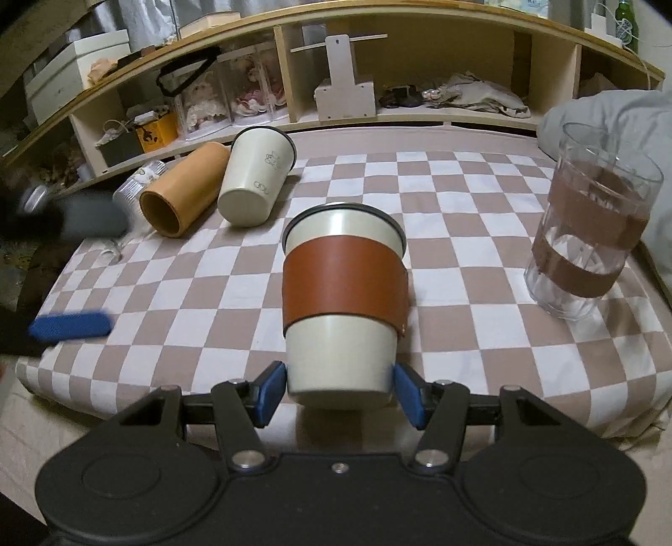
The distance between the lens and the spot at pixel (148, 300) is 26.7 cm.
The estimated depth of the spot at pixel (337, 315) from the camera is 12.8 cm.
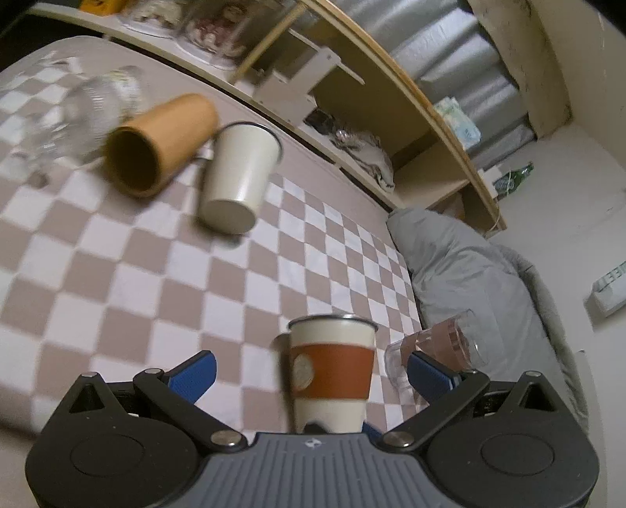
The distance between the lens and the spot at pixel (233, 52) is 51.1 cm.
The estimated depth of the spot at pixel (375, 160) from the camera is 80.8 cm.
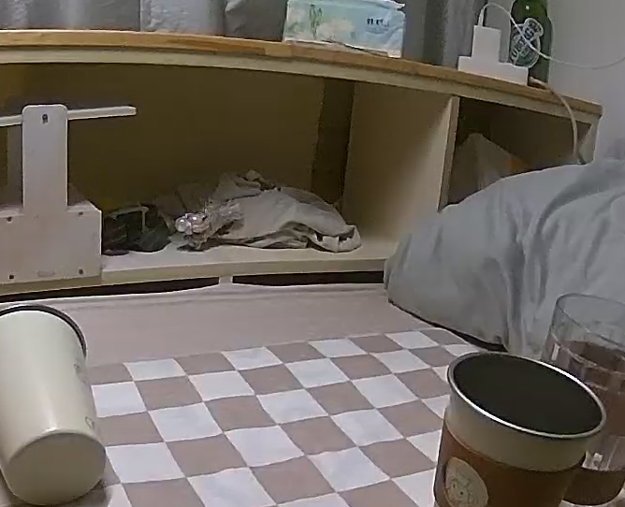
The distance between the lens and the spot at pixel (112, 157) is 102.1 cm.
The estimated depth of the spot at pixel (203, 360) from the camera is 53.6 cm.
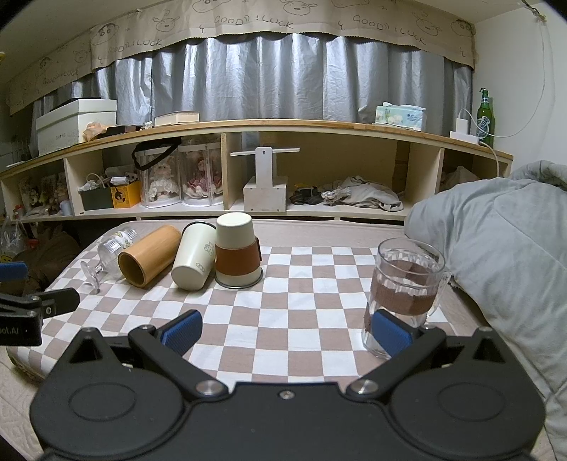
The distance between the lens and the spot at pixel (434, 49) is 77.8 cm.
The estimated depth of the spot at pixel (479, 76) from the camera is 78.1 cm.
